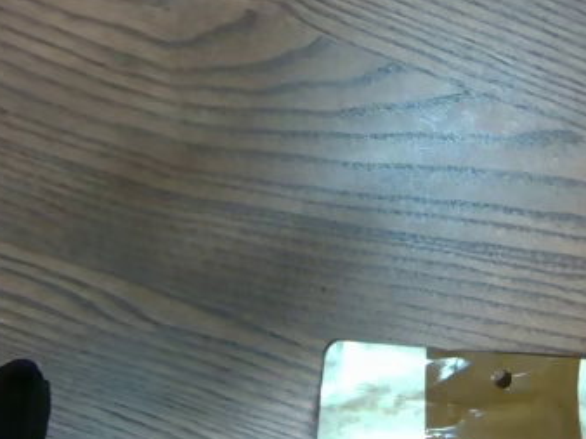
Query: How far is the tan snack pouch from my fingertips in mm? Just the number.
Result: 180
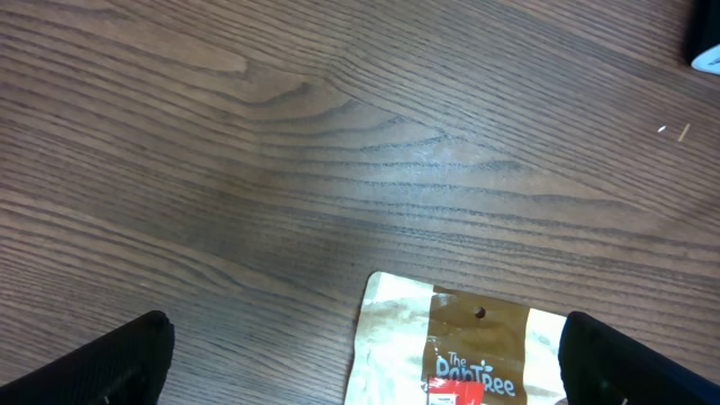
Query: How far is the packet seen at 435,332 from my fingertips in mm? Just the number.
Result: 168
